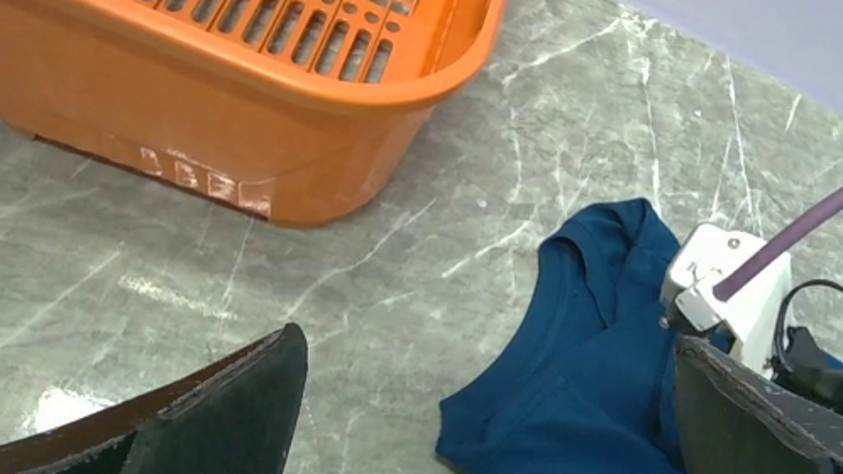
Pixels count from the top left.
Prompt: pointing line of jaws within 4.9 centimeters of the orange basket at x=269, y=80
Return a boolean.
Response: False

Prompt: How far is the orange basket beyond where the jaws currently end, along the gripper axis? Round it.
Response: Close to 13 centimeters.

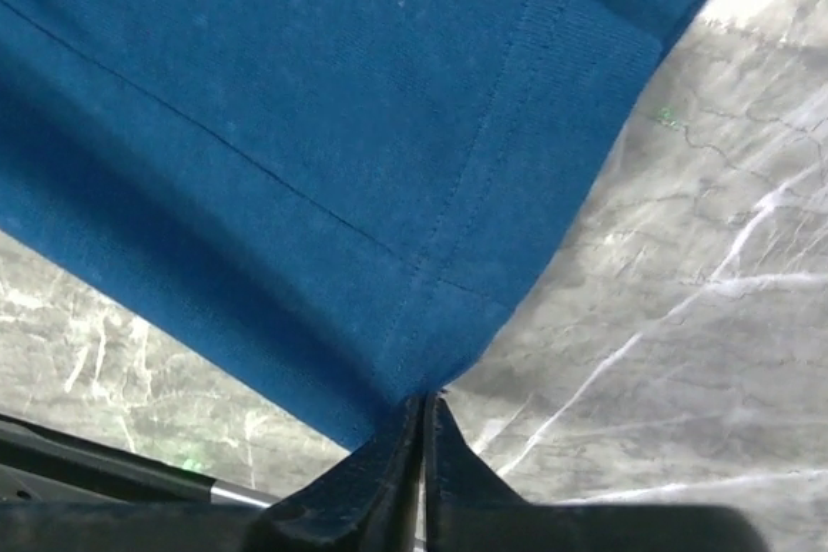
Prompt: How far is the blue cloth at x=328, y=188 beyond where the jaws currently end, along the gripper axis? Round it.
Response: Close to 4 centimeters.

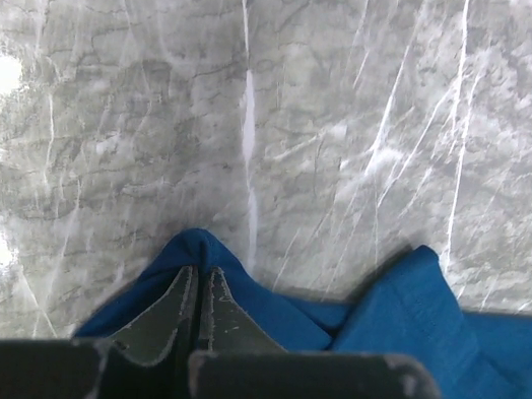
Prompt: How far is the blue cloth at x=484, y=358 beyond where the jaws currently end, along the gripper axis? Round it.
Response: Close to 1 centimeter.

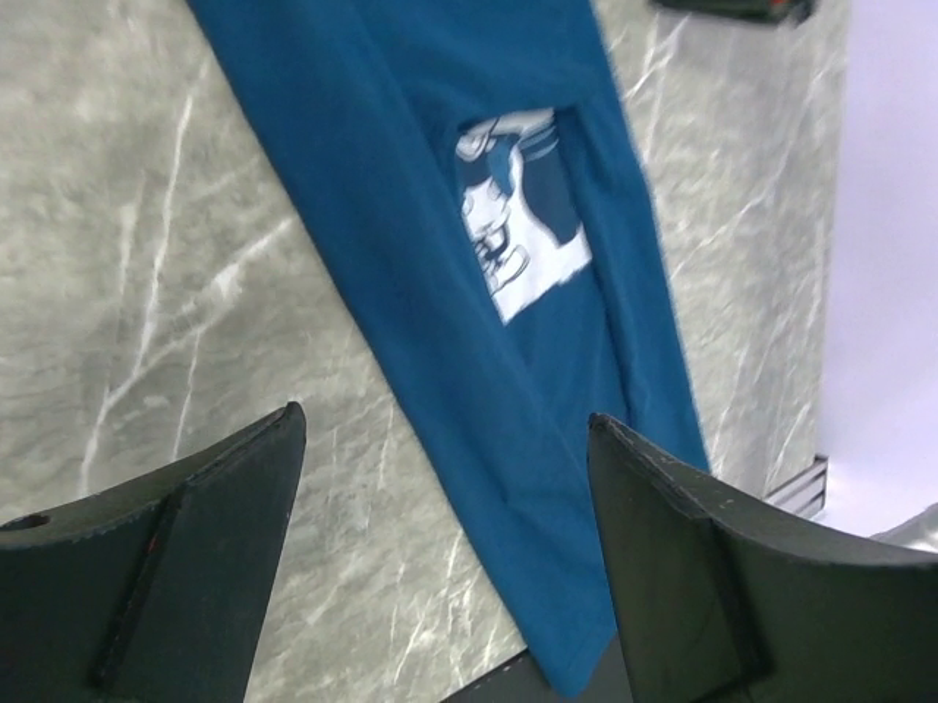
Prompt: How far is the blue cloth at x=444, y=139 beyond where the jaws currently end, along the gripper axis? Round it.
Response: Close to 19 centimeters.

